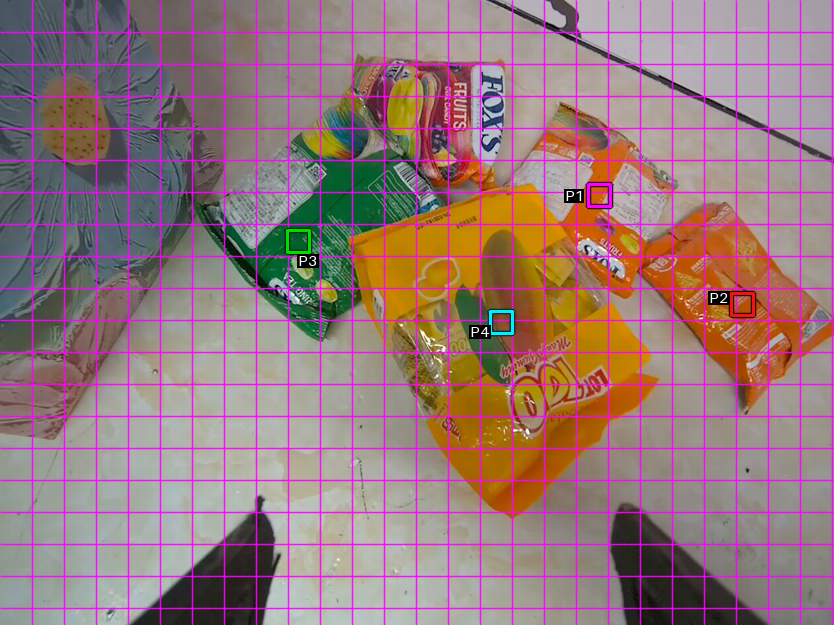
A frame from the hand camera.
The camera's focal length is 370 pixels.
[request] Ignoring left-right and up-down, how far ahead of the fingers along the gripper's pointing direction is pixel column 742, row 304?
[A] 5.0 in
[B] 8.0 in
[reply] [B] 8.0 in
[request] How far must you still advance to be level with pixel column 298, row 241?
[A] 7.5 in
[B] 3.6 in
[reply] [A] 7.5 in
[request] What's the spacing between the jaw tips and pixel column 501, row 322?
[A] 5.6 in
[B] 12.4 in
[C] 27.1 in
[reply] [A] 5.6 in
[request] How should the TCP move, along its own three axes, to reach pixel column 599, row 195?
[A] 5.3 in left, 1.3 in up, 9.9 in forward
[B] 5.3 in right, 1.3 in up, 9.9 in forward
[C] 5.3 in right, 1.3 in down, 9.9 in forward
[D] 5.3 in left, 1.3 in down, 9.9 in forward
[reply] [B] 5.3 in right, 1.3 in up, 9.9 in forward
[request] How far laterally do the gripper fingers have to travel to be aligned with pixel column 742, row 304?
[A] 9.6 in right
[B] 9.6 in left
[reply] [A] 9.6 in right
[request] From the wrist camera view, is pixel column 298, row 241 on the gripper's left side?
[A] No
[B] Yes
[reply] [B] Yes
